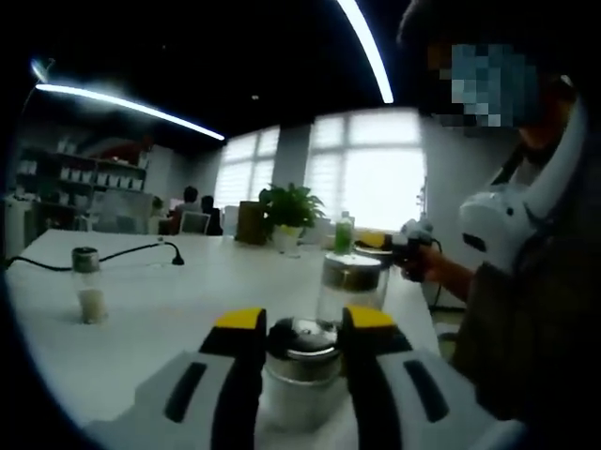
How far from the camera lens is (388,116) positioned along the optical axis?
2382 mm

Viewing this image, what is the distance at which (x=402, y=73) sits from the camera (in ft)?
6.05

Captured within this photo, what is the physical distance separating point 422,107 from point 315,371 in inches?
125.68

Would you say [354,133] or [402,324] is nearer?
[402,324]

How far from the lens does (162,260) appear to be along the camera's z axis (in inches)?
18.06

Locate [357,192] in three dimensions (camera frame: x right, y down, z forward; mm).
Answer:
(700, -404, 2570)

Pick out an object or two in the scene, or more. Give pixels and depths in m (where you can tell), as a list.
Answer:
- glass seasoning bottle (301, 370)
- small shaker (88, 284)
- green drink bottle (343, 232): 0.729 m
- white desk (170, 300): 0.251 m
- black cable (113, 255)
- potted plant (289, 212): 1.047 m

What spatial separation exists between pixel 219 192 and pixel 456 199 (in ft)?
14.17

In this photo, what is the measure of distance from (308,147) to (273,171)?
2.370 feet

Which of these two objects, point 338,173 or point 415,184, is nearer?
point 415,184

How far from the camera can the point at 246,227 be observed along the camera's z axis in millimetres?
1143

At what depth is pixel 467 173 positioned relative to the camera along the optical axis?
1.80m

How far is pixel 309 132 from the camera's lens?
2956 mm

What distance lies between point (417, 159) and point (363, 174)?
78.0 centimetres

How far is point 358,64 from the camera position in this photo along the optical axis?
74.23 inches

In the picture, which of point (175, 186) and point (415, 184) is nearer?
point (415, 184)

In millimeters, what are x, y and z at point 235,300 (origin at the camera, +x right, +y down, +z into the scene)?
(-128, 142, 321)

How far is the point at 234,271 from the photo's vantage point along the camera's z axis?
509mm
